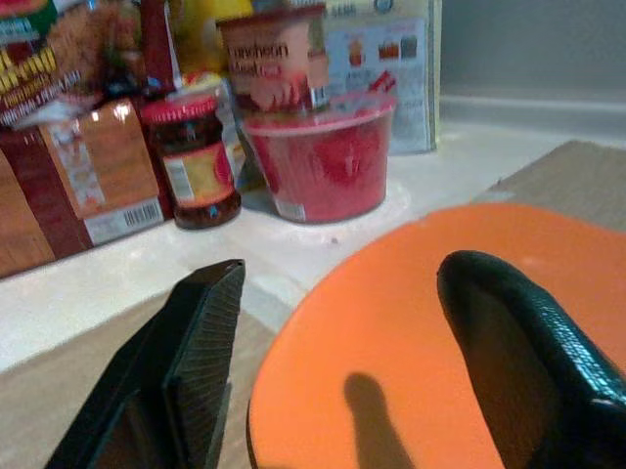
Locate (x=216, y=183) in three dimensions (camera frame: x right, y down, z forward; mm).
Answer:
(-85, -41, 338)

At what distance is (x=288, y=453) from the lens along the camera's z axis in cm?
13.9

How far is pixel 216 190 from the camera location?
1.116ft

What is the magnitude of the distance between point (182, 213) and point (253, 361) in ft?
0.63

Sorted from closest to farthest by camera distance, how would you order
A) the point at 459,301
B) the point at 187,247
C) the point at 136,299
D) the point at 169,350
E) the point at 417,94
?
1. the point at 169,350
2. the point at 459,301
3. the point at 136,299
4. the point at 187,247
5. the point at 417,94

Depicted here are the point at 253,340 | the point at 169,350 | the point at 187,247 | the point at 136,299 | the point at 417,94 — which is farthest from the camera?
the point at 417,94

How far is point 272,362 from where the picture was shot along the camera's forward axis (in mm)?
178

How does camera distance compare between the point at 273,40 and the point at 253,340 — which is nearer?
the point at 253,340

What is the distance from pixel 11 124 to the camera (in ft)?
0.94

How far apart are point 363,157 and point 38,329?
0.825ft

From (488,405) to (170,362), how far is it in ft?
0.21

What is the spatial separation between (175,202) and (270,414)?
239 millimetres

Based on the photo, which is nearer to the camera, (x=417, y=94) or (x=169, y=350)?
(x=169, y=350)

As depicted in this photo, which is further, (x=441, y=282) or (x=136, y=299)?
(x=136, y=299)

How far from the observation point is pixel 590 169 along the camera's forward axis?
341mm

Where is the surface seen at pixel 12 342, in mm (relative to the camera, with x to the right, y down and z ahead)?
(-188, 69, 243)

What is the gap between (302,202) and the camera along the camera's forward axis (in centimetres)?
32.2

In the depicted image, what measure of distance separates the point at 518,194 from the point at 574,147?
125mm

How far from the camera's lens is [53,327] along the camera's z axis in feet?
0.83

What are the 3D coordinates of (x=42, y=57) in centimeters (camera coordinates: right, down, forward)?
(-20.2, -12.8, 29.0)

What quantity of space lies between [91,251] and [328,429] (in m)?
0.28

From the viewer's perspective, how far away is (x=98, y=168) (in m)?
0.32

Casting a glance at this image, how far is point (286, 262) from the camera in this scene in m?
0.28
